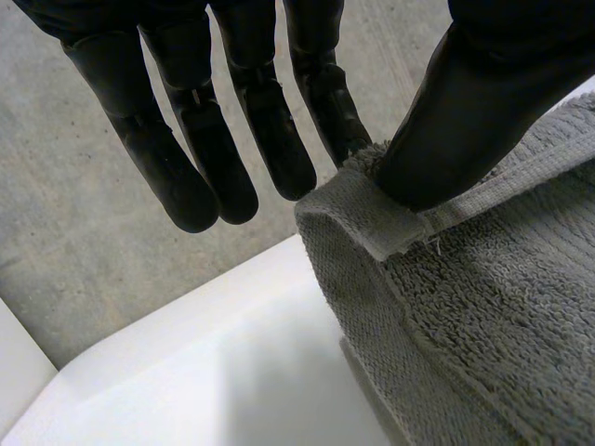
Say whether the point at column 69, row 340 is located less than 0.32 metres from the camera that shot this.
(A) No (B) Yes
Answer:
A
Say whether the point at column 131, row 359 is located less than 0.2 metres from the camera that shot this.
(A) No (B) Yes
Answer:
A
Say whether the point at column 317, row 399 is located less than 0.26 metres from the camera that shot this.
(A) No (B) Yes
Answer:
B
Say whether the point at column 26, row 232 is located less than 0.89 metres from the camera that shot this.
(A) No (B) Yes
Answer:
B
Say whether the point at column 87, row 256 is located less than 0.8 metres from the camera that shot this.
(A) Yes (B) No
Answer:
A
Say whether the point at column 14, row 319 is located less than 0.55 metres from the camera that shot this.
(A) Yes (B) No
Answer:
A
